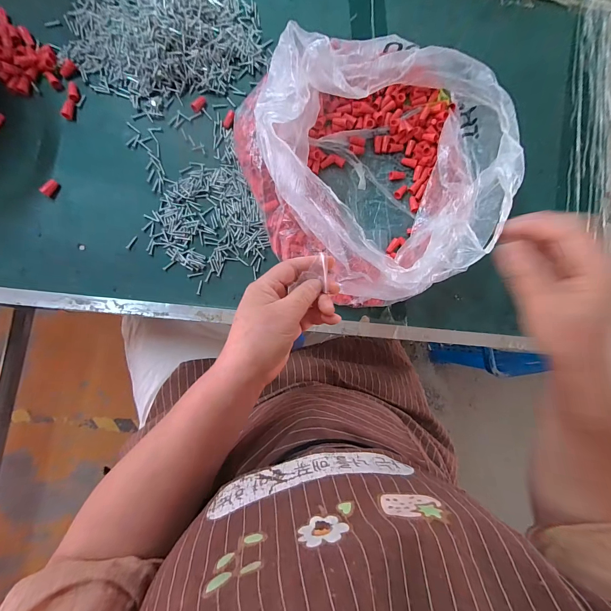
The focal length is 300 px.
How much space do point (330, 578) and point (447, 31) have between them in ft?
2.30

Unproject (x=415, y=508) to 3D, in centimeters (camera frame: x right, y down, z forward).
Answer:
(7.0, 13.0, 19.5)

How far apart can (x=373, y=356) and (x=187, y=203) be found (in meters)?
0.37

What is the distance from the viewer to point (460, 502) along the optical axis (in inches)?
8.11

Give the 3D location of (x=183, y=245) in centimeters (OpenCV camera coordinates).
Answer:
(-16.7, -8.2, 41.6)

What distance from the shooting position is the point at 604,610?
0.16 meters

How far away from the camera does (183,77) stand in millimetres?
423

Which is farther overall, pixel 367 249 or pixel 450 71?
pixel 450 71

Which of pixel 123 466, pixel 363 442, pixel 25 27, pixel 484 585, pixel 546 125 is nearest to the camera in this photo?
pixel 484 585

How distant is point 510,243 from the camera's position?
0.819 feet

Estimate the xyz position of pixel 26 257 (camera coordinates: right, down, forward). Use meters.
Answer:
(-0.364, -0.062, 0.396)

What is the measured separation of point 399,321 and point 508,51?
0.48 metres

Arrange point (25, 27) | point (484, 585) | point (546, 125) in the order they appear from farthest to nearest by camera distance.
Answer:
1. point (546, 125)
2. point (25, 27)
3. point (484, 585)

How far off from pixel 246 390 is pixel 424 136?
1.474 feet

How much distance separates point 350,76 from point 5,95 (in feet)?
1.48

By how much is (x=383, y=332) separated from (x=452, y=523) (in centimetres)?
28.1

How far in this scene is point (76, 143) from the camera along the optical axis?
410 millimetres

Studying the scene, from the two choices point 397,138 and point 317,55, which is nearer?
point 317,55

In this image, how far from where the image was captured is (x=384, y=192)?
18.06 inches

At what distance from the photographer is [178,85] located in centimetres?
42.5

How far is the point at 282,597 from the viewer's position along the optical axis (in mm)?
148

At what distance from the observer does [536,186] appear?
48.7cm
